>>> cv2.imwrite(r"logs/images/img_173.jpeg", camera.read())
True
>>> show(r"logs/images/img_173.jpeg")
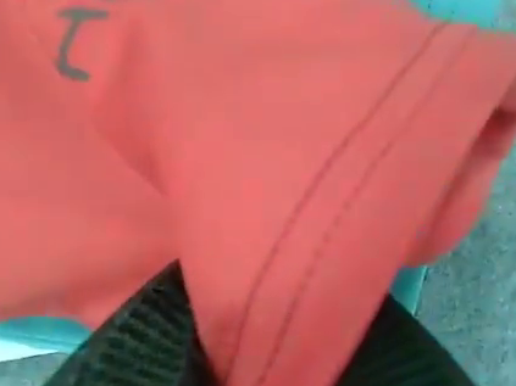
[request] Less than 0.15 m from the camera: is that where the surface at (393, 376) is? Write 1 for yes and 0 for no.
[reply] 1
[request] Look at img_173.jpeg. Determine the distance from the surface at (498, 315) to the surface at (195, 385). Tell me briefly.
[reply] About 0.178 m, straight-line.
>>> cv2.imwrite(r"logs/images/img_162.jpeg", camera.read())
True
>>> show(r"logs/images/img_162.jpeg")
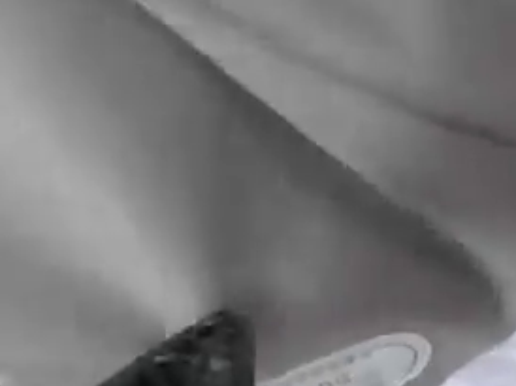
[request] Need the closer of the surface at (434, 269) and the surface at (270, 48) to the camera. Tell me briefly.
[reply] That would be the surface at (270, 48).
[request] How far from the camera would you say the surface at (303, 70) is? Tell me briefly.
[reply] Somewhere near 0.135 m.
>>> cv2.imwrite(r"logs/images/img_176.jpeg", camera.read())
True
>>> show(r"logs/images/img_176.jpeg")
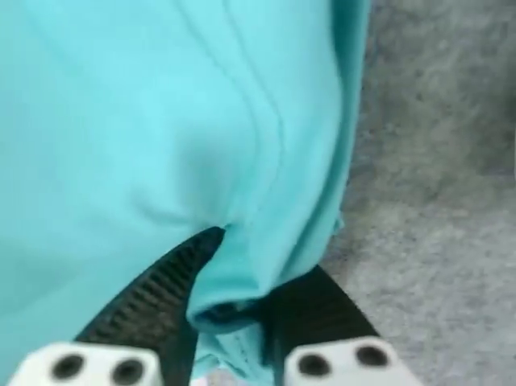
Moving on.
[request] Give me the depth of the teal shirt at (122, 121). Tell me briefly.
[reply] Around 0.096 m.
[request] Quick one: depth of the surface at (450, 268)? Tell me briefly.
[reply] I'd say 0.125 m.
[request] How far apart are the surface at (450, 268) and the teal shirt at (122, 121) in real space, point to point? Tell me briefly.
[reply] It comes to 0.114 m.
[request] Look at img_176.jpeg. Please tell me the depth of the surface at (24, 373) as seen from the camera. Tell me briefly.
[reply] Close to 0.070 m.
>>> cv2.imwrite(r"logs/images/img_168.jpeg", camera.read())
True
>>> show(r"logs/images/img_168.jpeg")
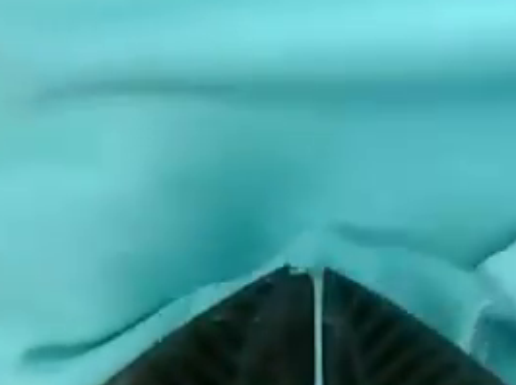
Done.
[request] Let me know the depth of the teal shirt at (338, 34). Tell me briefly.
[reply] Approximately 0.139 m.
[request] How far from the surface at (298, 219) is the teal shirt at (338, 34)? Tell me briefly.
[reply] My estimate is 0.035 m.
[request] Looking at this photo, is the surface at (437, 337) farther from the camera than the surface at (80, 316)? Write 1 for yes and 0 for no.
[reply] 0
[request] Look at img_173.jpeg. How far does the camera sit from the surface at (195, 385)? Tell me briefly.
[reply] Maybe 0.096 m.
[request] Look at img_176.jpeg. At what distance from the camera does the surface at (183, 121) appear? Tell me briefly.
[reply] It's 0.095 m away.
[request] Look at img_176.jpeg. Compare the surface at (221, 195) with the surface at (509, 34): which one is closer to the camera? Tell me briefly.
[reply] The closer one is the surface at (509, 34).
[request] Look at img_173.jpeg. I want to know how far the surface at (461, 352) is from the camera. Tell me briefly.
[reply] Close to 0.232 m.
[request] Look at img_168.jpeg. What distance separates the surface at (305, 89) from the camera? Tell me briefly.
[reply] Close to 0.145 m.
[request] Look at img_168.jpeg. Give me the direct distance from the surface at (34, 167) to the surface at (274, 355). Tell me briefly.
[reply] Roughly 0.060 m.
